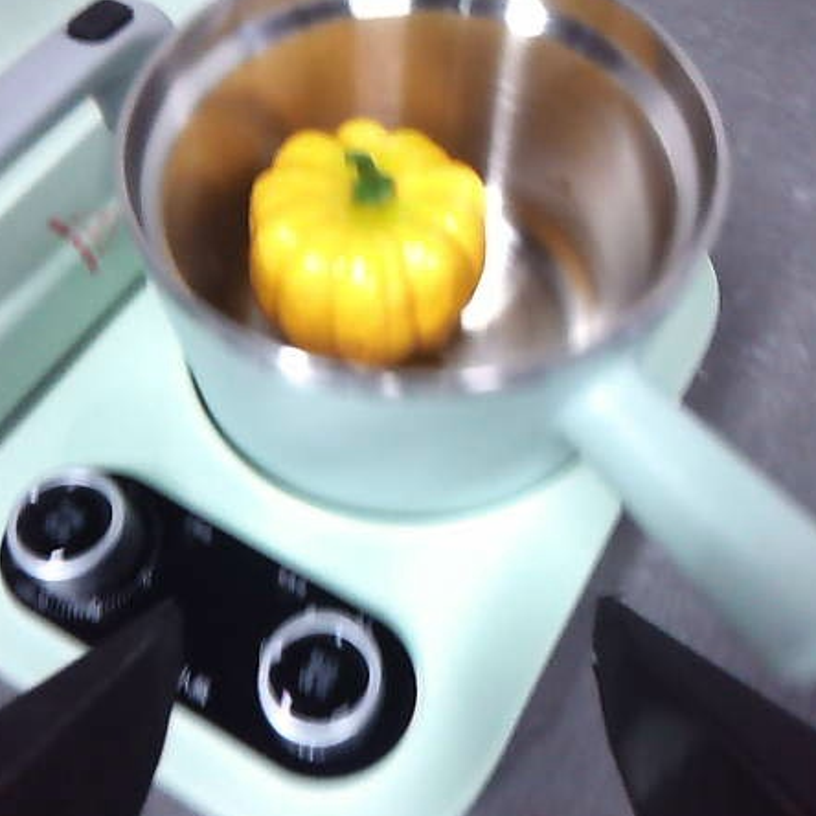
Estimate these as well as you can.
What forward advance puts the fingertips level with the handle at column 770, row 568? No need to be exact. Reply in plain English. Approx. 55 millimetres.
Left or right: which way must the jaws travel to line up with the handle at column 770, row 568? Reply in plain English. Going by the photo, right.
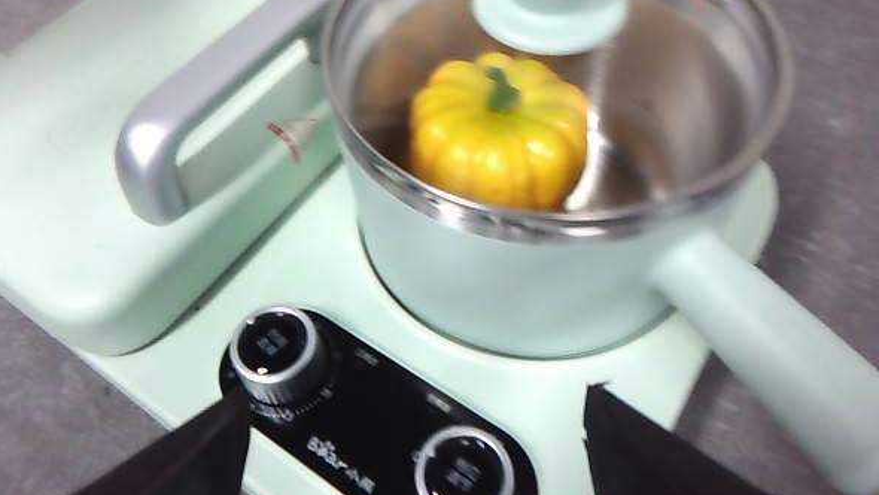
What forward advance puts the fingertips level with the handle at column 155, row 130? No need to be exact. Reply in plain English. Approx. 149 millimetres.
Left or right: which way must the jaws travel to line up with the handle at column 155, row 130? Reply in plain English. Going by the photo, left.
